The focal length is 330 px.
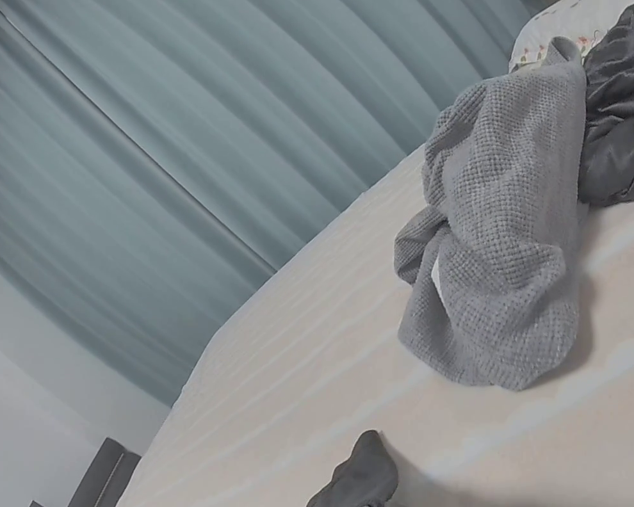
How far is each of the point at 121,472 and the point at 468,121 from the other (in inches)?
101.54

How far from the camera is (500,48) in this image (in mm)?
1146

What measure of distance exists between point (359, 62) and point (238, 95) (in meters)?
0.503

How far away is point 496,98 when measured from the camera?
0.178 metres

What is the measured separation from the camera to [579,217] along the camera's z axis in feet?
0.640

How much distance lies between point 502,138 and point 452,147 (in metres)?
0.050

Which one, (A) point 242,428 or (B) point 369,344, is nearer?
(B) point 369,344

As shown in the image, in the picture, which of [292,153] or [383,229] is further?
[292,153]

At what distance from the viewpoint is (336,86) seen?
4.291ft

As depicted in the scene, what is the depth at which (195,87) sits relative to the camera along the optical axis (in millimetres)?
1408

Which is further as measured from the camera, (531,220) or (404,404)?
(404,404)

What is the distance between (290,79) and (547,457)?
1476 mm

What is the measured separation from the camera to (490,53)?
1159mm

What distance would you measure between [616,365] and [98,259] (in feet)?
7.269

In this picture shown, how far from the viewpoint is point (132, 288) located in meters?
1.801

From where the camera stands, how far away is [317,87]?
4.342ft

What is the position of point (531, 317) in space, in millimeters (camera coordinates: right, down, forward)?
(102, 26, 135)

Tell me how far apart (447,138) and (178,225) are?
1676mm

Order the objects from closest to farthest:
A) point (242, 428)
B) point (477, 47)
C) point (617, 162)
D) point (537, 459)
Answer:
point (537, 459) < point (617, 162) < point (242, 428) < point (477, 47)

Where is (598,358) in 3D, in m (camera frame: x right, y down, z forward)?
(0.138, 0.045, 0.121)

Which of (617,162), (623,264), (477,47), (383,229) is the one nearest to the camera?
(623,264)

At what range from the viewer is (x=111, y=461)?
1781 millimetres

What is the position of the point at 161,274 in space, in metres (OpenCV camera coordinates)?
(-0.841, 0.083, 1.754)
